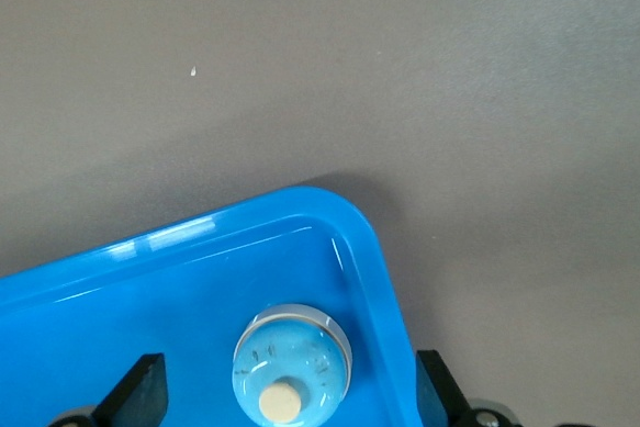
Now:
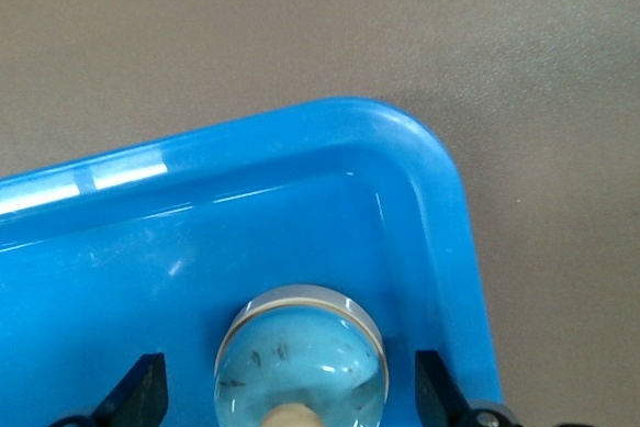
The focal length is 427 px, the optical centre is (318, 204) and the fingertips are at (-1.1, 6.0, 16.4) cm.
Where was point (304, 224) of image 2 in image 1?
[287, 262]
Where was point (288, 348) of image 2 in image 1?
[275, 348]
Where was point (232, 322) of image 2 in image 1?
[244, 331]
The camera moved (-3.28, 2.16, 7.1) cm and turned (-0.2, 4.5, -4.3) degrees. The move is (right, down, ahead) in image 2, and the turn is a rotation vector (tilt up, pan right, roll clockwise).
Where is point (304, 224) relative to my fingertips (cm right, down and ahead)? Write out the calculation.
In image 1: (287, 262)
Lens distortion: small
With the camera's turn undone = (287, 262) rotated by (0.2, -4.5, 4.3) degrees = (249, 257)
Shift in x = 249 - 304 = -55 px
Pixels from centre = 249 - 318 = -69 px
Depth = (focal length * move right - pixels from centre * move ahead) / shift = (427 * (-3.28) - (-69) * 7.1) / (-55) = (-1400.56 - (-489.9)) / (-55) = -910.66 / (-55) = 16.6 cm
Right of the camera = (x - centre x) * depth / focal length = (304 - 318) * 16.6 / 427 = -0.5 cm
Down from the camera = (y - centre y) * depth / focal length = (224 - 204) * 16.6 / 427 = 0.8 cm
Offset = (right, down, depth) - fingertips = (-0.5, 0.8, 16.6) - (-1.1, 6.0, 16.4) = (0.6, -5.2, 0.2) cm
Would the fingertips close on that exact spot? no
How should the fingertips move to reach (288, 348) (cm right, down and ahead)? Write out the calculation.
In image 1: (275, 348)
Lens distortion: small
With the camera's turn undone = (275, 348) rotated by (0.2, -4.5, 4.3) degrees = (230, 343)
Shift in x = 230 - 288 = -58 px
Pixels from centre = 230 - 318 = -88 px
Depth = (focal length * move right - pixels from centre * move ahead) / shift = (427 * (-3.28) - (-88) * 7.1) / (-58) = (-1400.56 - (-624.8)) / (-58) = -775.76 / (-58) = 13.4 cm
Right of the camera = (x - centre x) * depth / focal length = (288 - 318) * 13.4 / 427 = -0.9 cm
Down from the camera = (y - centre y) * depth / focal length = (348 - 204) * 13.4 / 427 = 4.5 cm
Offset = (right, down, depth) - fingertips = (-0.9, 4.5, 13.4) - (-1.1, 6.0, 16.4) = (0.2, -1.5, -3.0) cm
Would the fingertips close on that exact spot? maybe
